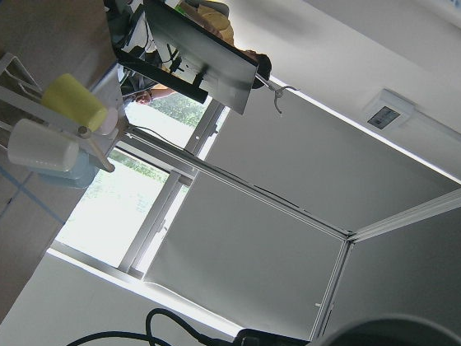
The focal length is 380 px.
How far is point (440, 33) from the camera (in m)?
2.25
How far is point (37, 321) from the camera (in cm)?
216.7
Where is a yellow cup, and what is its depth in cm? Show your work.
Location: (65, 96)
Edge pixels: (68, 117), (84, 87)
Span in pixels = sqrt((84 - 68)^2 + (117 - 87)^2) = 34 px
True span: about 5.9 cm
Depth = focal length * true span / span in pixels = 380 * 5.9 / 34 = 65.9 cm
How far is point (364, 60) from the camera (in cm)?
233.6
